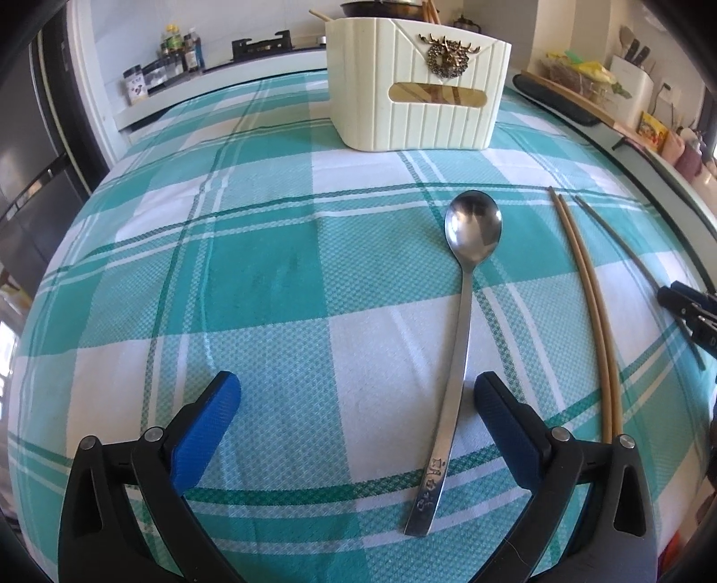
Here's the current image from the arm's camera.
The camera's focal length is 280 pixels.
Question: the camera and the surface at column 218, row 78 more than 100 centimeters apart?
Answer: No

Question: Estimate the camera's range to the spoon at column 464, row 309. Round it.
Answer: About 13 centimeters

Question: When you look at this picture and think about how far things are from the camera, which would you say is nearer, the surface at column 210, row 139 or the checked worktop at column 268, row 250?
Answer: The checked worktop at column 268, row 250

Question: is the surface at column 501, row 186 further away than 37 centimeters from cam
Answer: No

Question: Checking: how far is the surface at column 445, row 257 from my camera right now? Round it.
Answer: About 15 centimeters

Question: Which is nearer in depth, the surface at column 263, row 454 or the surface at column 246, row 348?
Answer: The surface at column 263, row 454

Question: What is the depth value of the surface at column 286, row 366? Round it.
Answer: About 12 centimeters

